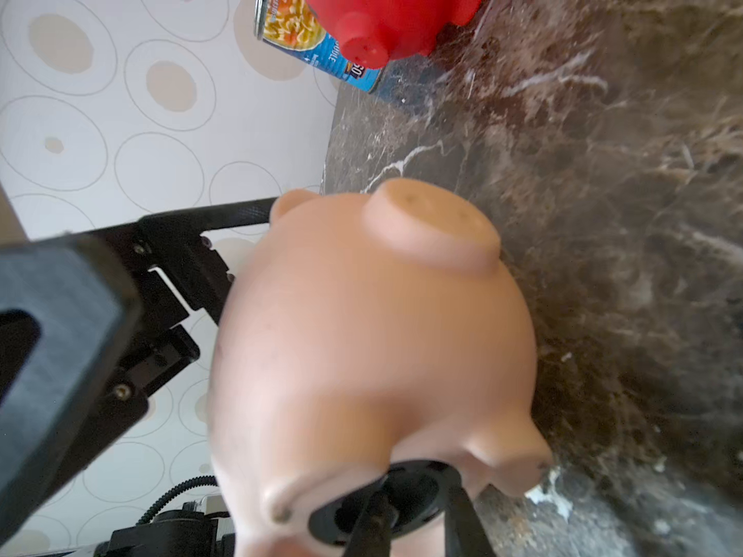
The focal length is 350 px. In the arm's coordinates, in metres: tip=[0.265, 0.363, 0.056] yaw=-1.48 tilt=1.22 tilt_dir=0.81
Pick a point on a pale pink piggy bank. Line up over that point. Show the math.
Pale pink piggy bank: pixel (376, 355)
Where the gripper would land: (419, 505)
Error right in the picture ≈ 0.023 m (measured in the arm's xy plane; from this camera angle, the point appears left of the landing spot)
Error up in the picture ≈ 0.032 m
Picture right, in the arm's axes = (cos(yaw), sin(yaw)) = (cos(-1.48), sin(-1.48)) = (0.091, -0.996)
Picture up, in the arm's axes = (-sin(yaw), cos(yaw)) = (0.996, 0.091)
Move = error right * picture right + error up * picture up = 0.023 * (0.091, -0.996) + 0.032 * (0.996, 0.091) = (0.034, -0.020) m
Target = tip + move = (0.265, 0.363) + (0.034, -0.020) = (0.299, 0.343) m
Distance to move = sqrt(0.034^2 + (-0.020)^2) = 0.039 m
Lined up already (within 0.02 m)? 0.039 >= 0.02, so no
